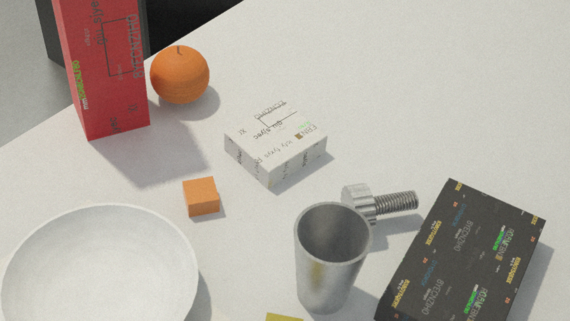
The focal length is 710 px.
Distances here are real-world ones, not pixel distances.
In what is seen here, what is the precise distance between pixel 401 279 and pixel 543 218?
19.6cm

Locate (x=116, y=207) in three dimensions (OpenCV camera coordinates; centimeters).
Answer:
(-15.6, 4.3, 65.8)

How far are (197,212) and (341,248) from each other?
0.500 ft

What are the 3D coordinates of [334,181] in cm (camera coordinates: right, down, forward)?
(5.2, 2.2, 74.1)

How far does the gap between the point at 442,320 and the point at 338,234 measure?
0.11 metres

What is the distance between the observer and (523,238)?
0.67 metres

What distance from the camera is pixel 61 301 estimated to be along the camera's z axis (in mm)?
620

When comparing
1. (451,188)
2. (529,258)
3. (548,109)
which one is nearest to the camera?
(529,258)

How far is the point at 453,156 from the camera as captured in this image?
777mm

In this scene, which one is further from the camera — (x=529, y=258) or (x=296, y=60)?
(x=296, y=60)

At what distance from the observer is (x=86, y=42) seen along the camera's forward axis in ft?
2.19

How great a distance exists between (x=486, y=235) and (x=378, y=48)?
32.3 centimetres

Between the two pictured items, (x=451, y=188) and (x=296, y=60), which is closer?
(x=451, y=188)

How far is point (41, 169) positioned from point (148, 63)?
19.6cm

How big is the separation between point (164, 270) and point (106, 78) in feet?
0.67

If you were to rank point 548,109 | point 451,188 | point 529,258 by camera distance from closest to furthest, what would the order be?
point 529,258 < point 451,188 < point 548,109

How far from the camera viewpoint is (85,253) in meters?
0.65

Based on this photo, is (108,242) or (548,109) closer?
(108,242)

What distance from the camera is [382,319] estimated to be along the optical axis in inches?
24.61

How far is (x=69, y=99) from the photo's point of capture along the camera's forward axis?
6.697ft

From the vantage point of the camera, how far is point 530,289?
2.183 ft

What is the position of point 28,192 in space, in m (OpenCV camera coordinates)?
(-0.255, 0.032, 0.705)

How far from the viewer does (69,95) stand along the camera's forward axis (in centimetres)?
205.2
